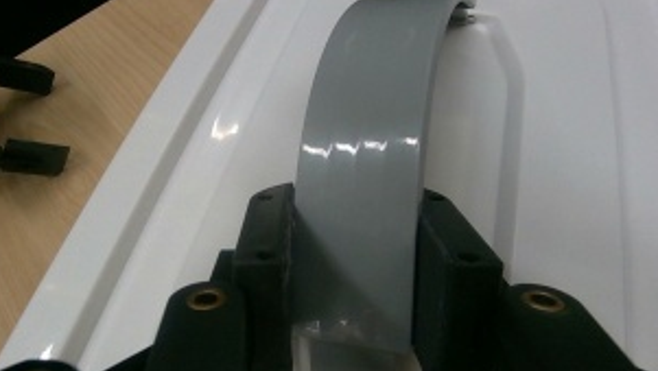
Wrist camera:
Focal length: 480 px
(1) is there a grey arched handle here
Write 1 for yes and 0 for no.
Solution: 1
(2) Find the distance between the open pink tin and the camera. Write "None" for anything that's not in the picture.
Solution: None
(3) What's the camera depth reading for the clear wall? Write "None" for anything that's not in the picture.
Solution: None
